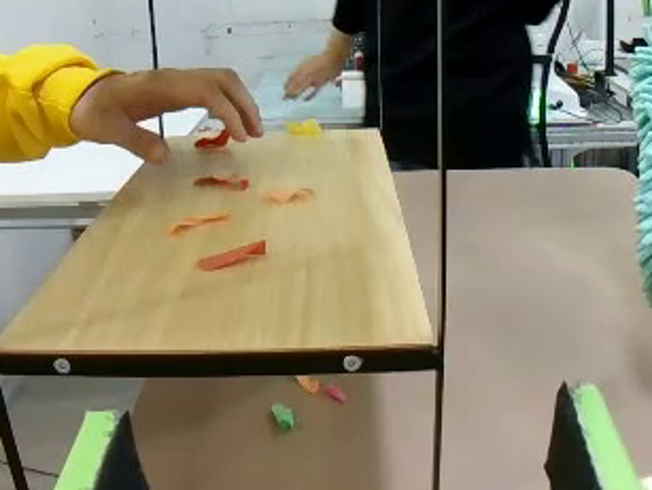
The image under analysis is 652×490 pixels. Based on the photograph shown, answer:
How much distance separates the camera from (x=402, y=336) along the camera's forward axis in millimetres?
326

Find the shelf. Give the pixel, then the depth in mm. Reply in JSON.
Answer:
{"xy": [317, 293], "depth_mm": 369}

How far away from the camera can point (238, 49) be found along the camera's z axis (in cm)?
348.5

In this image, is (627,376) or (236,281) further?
(627,376)

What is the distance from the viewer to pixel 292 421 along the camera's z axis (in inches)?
21.46

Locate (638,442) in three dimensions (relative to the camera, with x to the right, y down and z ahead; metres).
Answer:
(0.217, 0.138, 0.491)

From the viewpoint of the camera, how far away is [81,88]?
1.964ft

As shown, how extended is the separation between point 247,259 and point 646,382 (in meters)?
0.345

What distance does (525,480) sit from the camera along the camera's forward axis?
464 millimetres

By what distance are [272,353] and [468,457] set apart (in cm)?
23.0

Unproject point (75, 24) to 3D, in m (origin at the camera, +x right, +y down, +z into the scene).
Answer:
(-1.053, -0.927, 3.013)

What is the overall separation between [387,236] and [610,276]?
403 millimetres

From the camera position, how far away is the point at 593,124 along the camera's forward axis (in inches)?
76.78

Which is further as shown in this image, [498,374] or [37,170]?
[37,170]

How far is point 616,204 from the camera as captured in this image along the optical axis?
933 mm

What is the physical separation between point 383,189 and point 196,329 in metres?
0.215

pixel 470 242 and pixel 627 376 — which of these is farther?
pixel 470 242

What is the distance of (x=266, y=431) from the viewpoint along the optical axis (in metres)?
0.533
